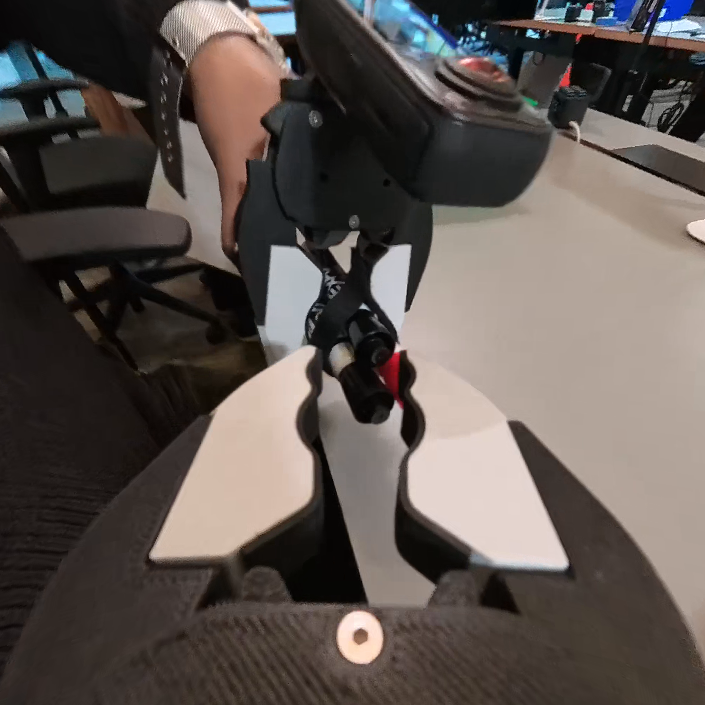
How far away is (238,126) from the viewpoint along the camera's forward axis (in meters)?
0.186

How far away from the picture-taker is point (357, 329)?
167 mm

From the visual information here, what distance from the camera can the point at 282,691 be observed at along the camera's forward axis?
44 millimetres

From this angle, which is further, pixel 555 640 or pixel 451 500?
pixel 451 500

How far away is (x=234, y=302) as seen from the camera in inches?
56.22

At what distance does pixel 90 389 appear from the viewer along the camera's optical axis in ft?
0.745

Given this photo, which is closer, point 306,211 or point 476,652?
point 476,652

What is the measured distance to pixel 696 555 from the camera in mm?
194

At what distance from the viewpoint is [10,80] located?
3894 mm

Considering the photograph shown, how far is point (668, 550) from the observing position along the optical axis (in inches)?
7.72

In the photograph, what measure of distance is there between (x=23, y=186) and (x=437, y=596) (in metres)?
1.185

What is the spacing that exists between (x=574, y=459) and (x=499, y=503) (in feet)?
0.678

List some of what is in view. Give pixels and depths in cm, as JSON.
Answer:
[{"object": "table", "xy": [572, 361], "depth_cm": 30.2}]

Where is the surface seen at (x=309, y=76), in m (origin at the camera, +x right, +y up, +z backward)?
(-0.016, 0.103, -0.150)

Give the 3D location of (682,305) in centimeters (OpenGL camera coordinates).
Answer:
(30.7, 4.2, -34.8)

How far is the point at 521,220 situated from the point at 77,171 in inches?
42.96

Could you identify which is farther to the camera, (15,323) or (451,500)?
(15,323)

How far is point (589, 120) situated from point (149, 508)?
102.2 cm
